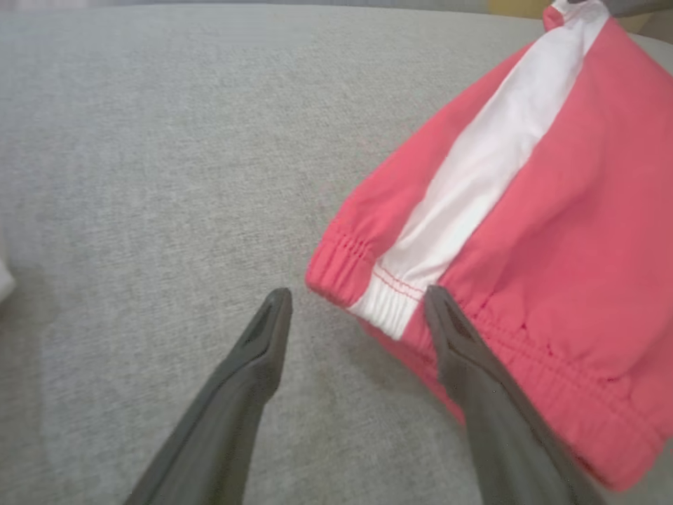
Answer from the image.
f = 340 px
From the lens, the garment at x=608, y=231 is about 145 mm away.
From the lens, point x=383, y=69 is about 228 mm away.
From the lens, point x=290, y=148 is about 172 mm away.
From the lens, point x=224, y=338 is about 119 mm away.
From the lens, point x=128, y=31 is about 221 mm away.
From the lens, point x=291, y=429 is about 107 mm away.
